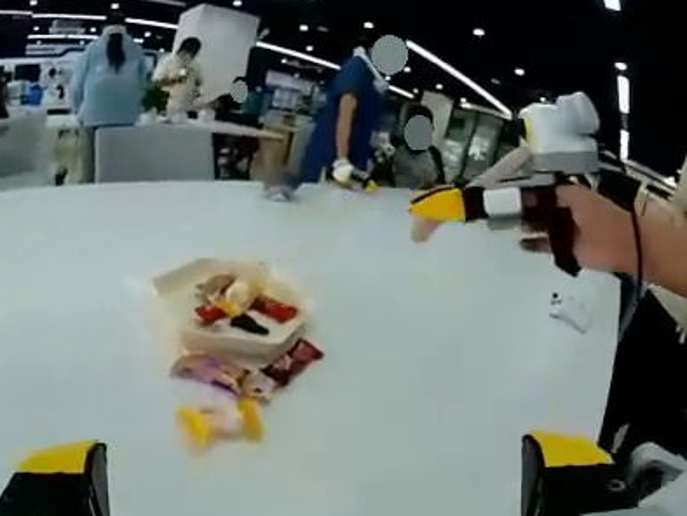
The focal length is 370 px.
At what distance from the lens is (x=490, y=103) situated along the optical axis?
18.424ft

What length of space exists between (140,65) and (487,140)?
209.32 inches

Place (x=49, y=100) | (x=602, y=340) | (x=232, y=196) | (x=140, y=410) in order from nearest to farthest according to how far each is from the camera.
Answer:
(x=140, y=410) → (x=602, y=340) → (x=232, y=196) → (x=49, y=100)

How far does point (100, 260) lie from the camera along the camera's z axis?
1.645 feet

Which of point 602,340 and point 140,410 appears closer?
point 140,410

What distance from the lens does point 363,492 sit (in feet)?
0.893

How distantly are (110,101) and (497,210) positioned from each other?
7.579ft

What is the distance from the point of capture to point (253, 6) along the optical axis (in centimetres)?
467.9

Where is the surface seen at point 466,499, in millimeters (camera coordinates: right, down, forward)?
(122, 224, 281)

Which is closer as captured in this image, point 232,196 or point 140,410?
point 140,410

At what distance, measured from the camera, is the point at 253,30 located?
504.3 cm

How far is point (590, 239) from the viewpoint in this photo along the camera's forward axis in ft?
0.947

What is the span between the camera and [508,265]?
3.465ft

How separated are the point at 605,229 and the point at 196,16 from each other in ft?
20.358

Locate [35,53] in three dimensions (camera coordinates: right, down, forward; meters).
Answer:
(-5.181, -3.682, 3.964)

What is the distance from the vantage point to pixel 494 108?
220.79 inches

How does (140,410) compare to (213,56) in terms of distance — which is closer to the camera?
(140,410)

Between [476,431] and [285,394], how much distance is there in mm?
224

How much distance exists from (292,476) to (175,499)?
100mm

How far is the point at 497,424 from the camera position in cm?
39.3

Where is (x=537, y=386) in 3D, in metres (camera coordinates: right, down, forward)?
(0.302, 0.191, 0.487)

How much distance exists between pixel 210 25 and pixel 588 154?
6.008 metres

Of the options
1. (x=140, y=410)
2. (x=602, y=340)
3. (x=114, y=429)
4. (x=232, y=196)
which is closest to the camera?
(x=114, y=429)
